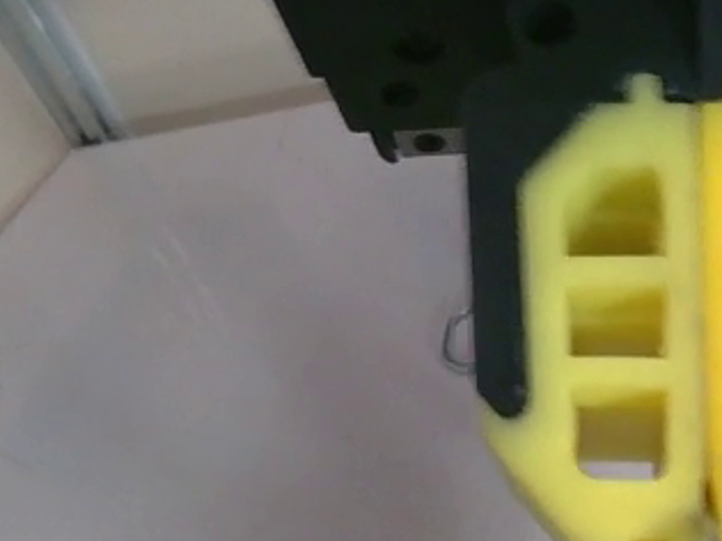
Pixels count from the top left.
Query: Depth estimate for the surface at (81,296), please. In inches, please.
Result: Around 23.3 inches
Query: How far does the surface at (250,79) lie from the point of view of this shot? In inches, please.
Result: Around 31.1 inches
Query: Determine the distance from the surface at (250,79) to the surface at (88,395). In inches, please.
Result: Around 14.5 inches
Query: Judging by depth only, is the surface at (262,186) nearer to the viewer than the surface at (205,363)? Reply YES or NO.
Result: NO
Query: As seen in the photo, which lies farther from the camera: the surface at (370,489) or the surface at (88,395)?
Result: The surface at (88,395)
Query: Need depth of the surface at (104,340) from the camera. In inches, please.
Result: Around 21.3 inches
